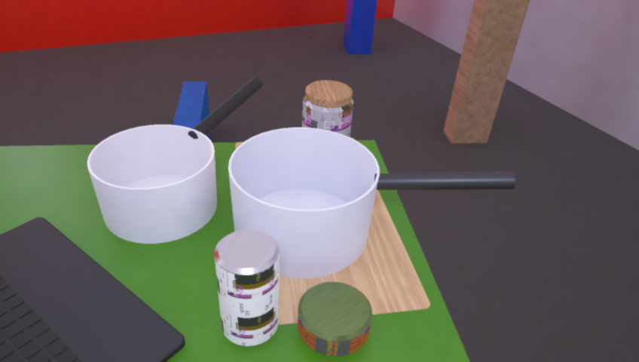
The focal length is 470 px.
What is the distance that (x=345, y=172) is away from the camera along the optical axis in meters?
0.723

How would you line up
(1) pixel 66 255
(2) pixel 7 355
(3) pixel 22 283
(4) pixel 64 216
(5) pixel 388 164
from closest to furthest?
(2) pixel 7 355, (3) pixel 22 283, (1) pixel 66 255, (4) pixel 64 216, (5) pixel 388 164

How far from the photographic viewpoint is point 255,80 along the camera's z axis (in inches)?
32.36

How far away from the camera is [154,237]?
648 millimetres

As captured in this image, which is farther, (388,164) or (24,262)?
(388,164)

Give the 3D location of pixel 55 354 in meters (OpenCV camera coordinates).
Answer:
(-0.276, 0.182, 0.494)

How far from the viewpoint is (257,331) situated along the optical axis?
51.3 cm

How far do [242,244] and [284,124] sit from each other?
2298mm

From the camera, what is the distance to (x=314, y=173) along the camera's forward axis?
29.60 inches

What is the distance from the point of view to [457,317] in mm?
1671

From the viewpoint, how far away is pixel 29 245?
0.622 m

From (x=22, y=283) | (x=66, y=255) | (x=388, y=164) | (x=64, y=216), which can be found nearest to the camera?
(x=22, y=283)

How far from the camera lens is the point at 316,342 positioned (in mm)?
514

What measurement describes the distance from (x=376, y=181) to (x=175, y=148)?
0.341 m

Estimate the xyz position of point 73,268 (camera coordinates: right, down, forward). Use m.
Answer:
(-0.310, 0.109, 0.594)

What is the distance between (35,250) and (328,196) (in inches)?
16.32

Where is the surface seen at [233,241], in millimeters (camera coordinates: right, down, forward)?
(-89, 63, 490)

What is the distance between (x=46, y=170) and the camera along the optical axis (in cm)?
78.1

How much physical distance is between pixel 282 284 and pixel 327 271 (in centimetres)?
6.1

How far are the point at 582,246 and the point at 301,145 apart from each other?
5.806ft

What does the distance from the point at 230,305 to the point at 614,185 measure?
2.516m

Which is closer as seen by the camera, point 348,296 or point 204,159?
point 348,296
